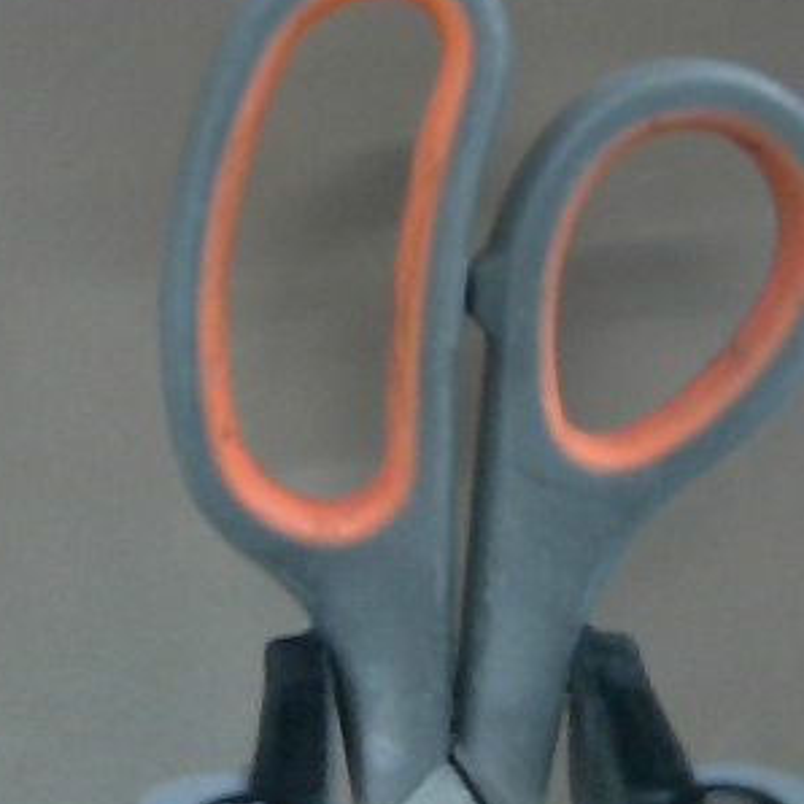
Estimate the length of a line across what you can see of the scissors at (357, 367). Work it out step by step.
Actual size ≈ 6.3 cm
Edge pixels: (167, 261), (638, 525)
Size in pixels = sqrt((638 - 167)^2 + (525 - 261)^2) = 540 px
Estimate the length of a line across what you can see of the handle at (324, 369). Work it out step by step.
Actual size ≈ 3.3 cm
Edge pixels: (166, 356), (451, 380)
Size in pixels = sqrt((451 - 166)^2 + (380 - 356)^2) = 286 px
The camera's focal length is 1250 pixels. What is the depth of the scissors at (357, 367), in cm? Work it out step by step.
Depth = focal length * actual size / size in pixels = 1250 * 6.3 / 540 = 14.6 cm
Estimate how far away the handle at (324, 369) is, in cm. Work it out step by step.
Depth = focal length * actual size / size in pixels = 1250 * 3.3 / 286 = 14.4 cm
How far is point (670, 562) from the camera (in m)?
0.192
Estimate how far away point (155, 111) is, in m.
0.174
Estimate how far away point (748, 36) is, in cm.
18.1
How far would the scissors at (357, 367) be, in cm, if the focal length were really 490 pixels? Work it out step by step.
Depth = focal length * actual size / size in pixels = 490 * 6.3 / 540 = 5.7 cm
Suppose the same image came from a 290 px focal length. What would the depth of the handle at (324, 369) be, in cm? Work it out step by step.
Depth = focal length * actual size / size in pixels = 290 * 3.3 / 286 = 3.3 cm
